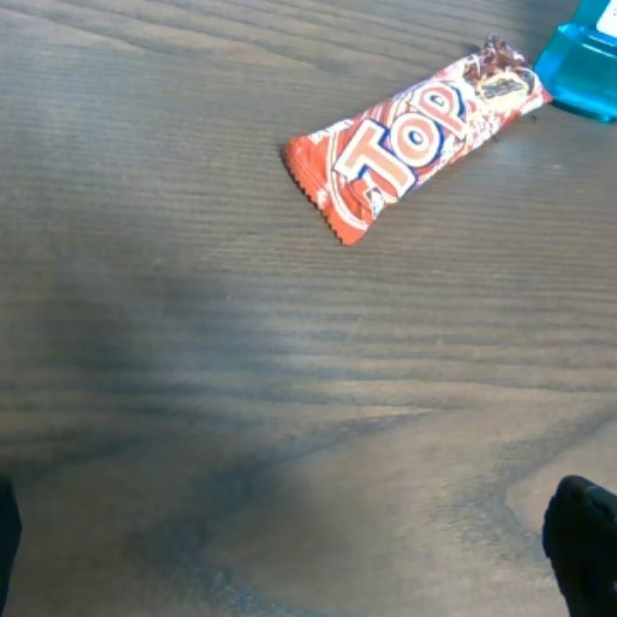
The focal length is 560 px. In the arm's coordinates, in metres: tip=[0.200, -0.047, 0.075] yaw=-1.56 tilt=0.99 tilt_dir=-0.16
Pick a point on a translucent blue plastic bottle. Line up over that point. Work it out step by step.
Translucent blue plastic bottle: pixel (611, 62)
Spot straight below the gripper: (198, 554)
Gap right in the picture ~ 0.197 m
Gap up in the picture ~ 0.249 m
Picture right, in the arm's axes = (cos(yaw), sin(yaw)) = (cos(-1.56), sin(-1.56)) = (0.011, -1.000)
Picture up, in the arm's axes = (-sin(yaw), cos(yaw)) = (1.000, 0.011)
Move = gap right * picture right + gap up * picture up = 0.197 * (0.011, -1.000) + 0.249 * (1.000, 0.011) = (0.251, -0.194) m
New position = tip + move = (0.200, -0.047) + (0.251, -0.194) = (0.451, -0.241) m
Length of the move = sqrt(0.251**2 + (-0.194)**2) = 0.317 m
Already lined up (within 0.02 m)? 0.317 >= 0.02, so no
